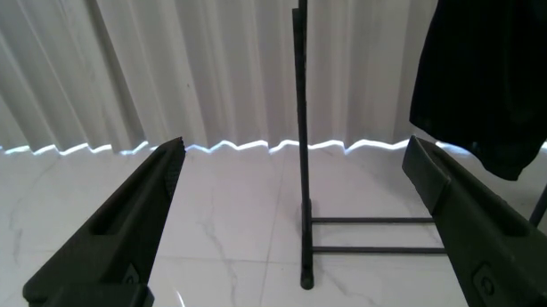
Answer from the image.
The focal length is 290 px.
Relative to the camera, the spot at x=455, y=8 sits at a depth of 0.70 m.
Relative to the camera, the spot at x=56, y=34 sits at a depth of 1.35 m.
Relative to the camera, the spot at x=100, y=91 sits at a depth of 1.47 m.
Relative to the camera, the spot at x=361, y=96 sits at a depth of 1.34 m.
